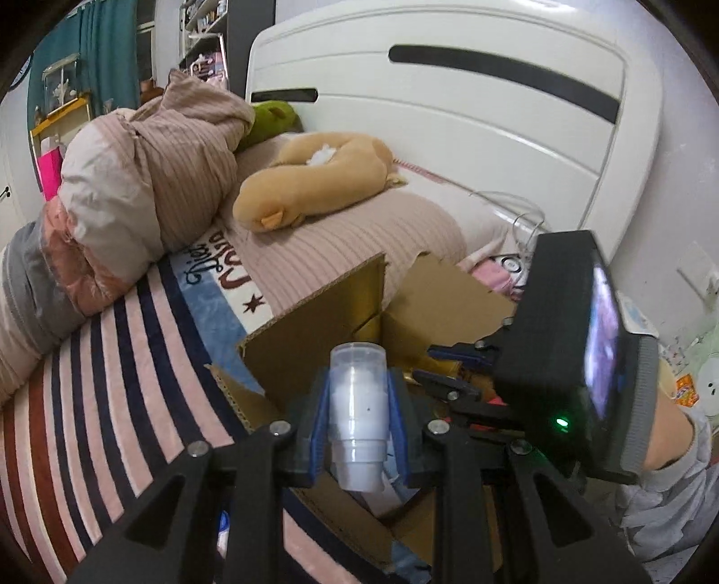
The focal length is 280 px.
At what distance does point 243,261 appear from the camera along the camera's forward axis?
484 millimetres

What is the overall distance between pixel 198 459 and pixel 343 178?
17.77 inches

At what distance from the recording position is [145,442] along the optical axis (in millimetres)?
243

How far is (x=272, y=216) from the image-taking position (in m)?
0.387

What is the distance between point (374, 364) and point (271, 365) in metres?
0.104

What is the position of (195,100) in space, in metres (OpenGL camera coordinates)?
(-0.345, 0.431, -0.384)

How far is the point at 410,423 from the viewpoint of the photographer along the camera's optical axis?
82 mm

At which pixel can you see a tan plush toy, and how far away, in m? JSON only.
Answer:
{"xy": [314, 179], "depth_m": 0.408}

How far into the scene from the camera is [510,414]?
0.440ft

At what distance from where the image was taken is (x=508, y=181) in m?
0.449

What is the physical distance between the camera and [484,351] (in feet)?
0.600

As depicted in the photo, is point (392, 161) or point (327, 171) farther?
point (392, 161)

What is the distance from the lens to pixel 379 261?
0.212m

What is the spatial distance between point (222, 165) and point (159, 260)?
0.260 m

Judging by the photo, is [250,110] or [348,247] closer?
[348,247]

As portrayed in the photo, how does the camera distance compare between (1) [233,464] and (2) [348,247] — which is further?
(2) [348,247]

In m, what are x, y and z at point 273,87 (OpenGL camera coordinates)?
(-0.339, 0.866, -0.813)

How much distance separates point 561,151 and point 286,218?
504mm

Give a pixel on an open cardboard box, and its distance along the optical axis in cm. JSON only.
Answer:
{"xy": [310, 333], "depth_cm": 20.1}

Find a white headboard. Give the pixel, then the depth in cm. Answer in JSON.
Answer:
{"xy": [450, 112], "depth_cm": 45.9}
